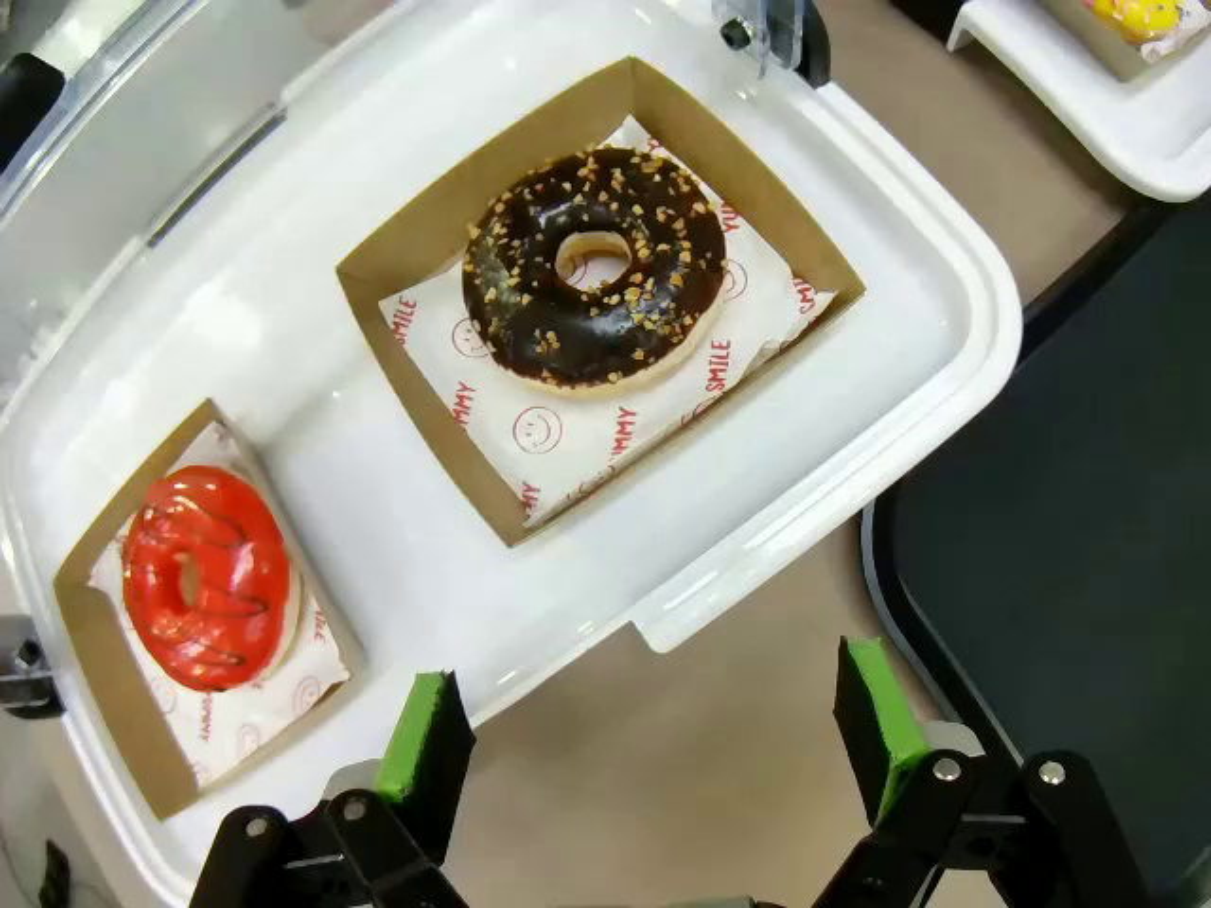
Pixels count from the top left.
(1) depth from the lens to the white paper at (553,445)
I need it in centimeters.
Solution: I'd say 25 cm.
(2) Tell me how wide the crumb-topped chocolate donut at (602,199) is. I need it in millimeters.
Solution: Probably around 92 mm.
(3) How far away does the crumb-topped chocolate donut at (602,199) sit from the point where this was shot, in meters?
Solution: Somewhere near 0.23 m.
